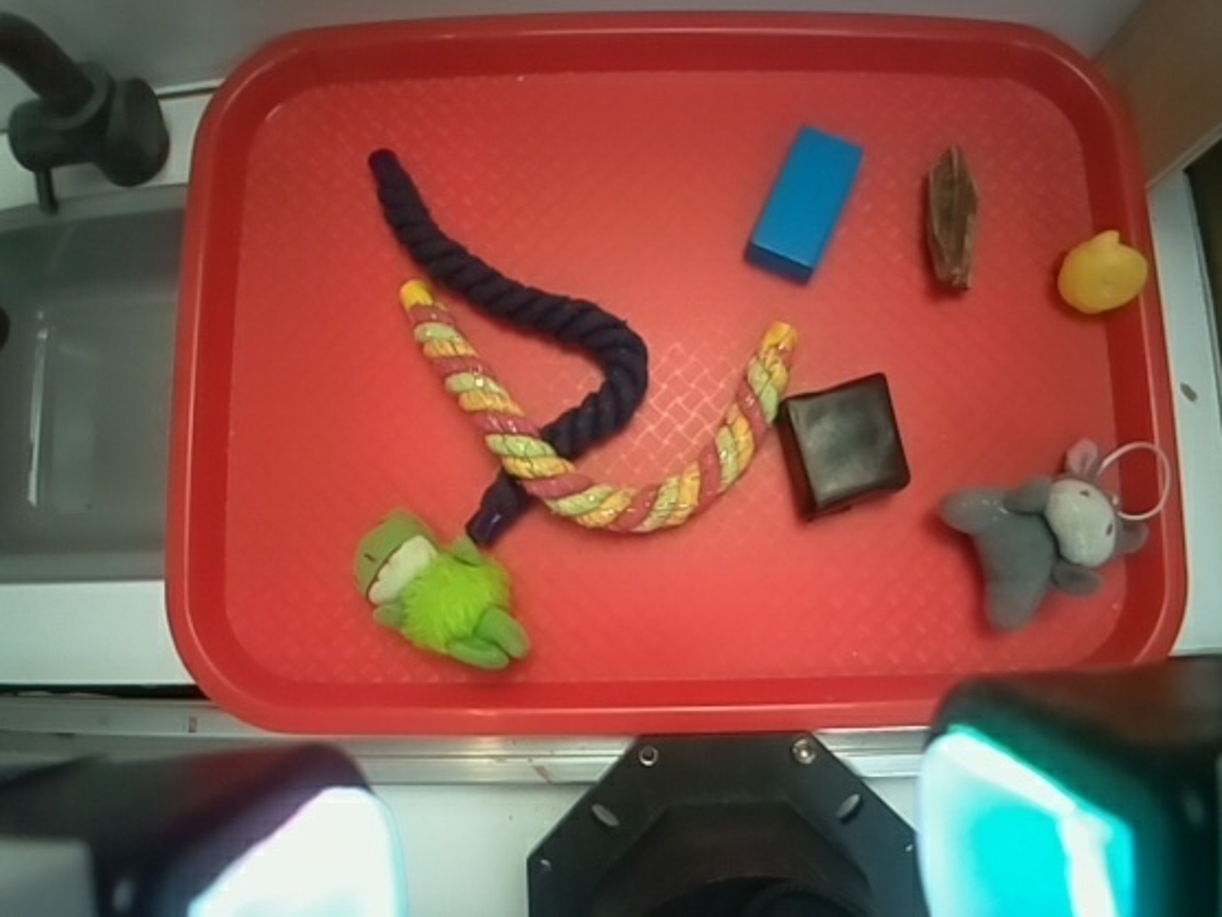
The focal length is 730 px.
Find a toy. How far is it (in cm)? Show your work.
Position in the image: (446, 597)
Edge pixels: (357, 556), (520, 626)
Span in pixels = √((520 - 357)² + (626 - 556)²) = 177 px
Physical span ≈ 6.5 cm
Distance from the camera = focal length × physical span / span in pixels = 730 × 6.5 / 177 = 26.8 cm
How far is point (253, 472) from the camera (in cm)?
28.2
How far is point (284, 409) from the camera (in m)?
0.28
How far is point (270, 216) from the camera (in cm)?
29.1
